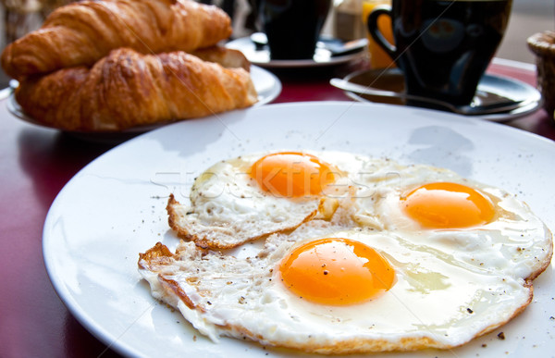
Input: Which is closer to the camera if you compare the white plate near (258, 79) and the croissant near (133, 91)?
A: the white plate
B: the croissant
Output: B
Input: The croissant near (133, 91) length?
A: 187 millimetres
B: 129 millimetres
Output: B
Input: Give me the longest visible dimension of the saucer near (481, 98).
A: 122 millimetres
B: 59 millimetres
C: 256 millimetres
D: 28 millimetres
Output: A
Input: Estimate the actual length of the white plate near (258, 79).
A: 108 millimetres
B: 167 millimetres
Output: B
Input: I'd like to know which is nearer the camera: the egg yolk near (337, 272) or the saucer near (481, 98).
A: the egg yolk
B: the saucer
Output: A
